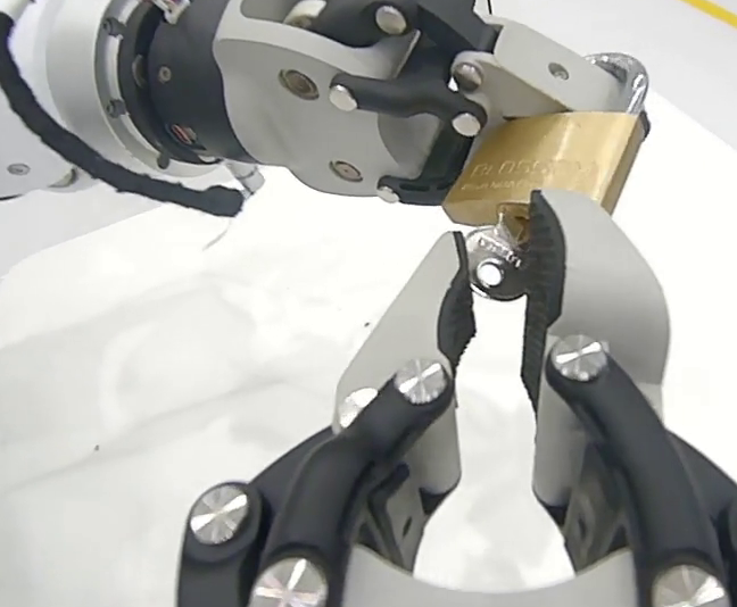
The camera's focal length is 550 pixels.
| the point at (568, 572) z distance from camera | 27.4 cm |
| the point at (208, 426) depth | 37.3 cm |
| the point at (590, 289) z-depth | 8.8 cm |
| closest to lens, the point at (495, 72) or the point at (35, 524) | the point at (495, 72) |
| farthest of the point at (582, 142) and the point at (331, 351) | the point at (331, 351) |
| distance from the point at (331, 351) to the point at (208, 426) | 8.9 cm |
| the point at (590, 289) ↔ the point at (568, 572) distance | 24.0 cm |
